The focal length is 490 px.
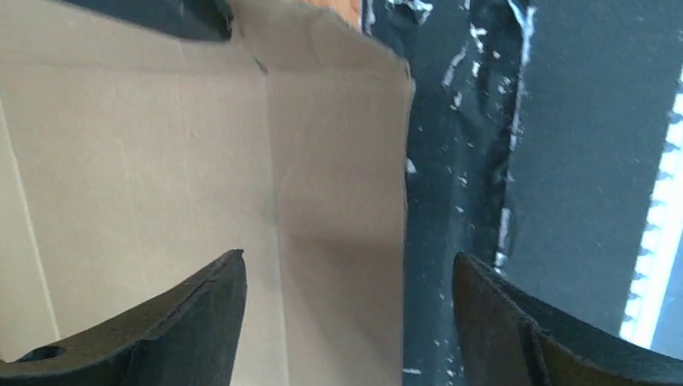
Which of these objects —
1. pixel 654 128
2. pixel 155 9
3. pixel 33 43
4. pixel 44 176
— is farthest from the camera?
pixel 44 176

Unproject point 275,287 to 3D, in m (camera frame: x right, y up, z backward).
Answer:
(-0.033, -0.048, -0.243)

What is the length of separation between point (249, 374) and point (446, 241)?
0.134 m

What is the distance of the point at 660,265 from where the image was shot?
19.0 centimetres

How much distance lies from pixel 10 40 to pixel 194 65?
0.313 ft

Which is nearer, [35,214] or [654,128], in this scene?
[654,128]

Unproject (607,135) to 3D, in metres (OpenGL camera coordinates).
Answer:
(0.101, 0.022, -0.181)

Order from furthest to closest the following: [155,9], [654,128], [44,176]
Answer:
[44,176]
[654,128]
[155,9]

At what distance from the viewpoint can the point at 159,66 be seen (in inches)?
8.70

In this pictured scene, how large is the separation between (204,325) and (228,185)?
134 mm

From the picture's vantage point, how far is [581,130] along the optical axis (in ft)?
0.601

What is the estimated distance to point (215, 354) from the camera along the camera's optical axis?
0.114 m

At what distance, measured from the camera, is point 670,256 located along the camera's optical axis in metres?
0.188

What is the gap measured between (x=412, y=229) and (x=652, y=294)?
0.102 metres

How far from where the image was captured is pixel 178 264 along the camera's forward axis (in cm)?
25.5

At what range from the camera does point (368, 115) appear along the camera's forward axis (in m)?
0.202

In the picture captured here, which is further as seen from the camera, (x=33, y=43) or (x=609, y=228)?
(x=33, y=43)

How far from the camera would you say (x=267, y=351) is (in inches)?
10.09

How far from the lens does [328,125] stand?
8.19 inches

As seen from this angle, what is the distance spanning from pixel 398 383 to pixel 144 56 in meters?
0.197

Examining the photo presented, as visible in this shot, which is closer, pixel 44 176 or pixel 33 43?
pixel 33 43

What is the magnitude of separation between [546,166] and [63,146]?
23.3 cm

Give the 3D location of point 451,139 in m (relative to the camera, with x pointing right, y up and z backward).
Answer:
(0.045, 0.022, -0.199)
